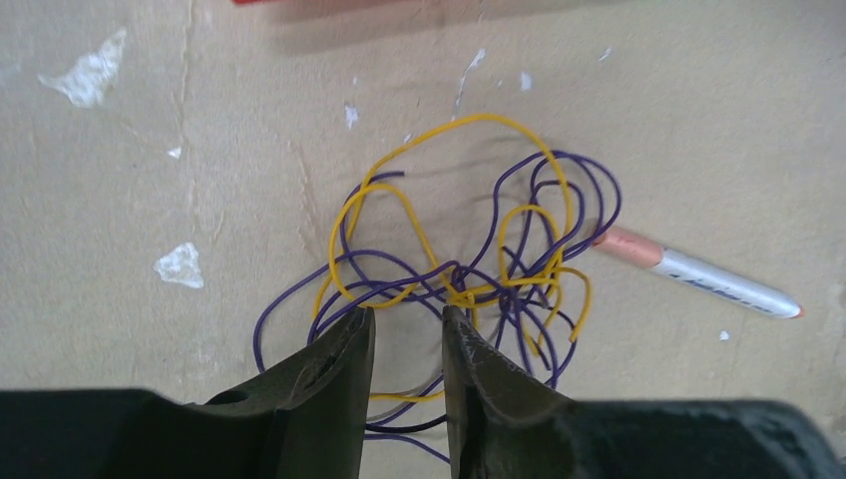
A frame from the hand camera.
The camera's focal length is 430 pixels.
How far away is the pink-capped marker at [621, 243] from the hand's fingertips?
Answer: 10.2 cm
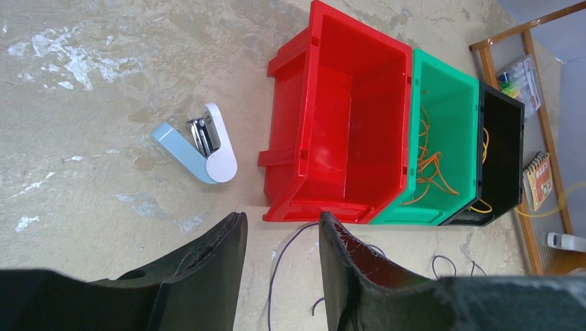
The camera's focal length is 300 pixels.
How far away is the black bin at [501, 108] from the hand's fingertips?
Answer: 40.4 cm
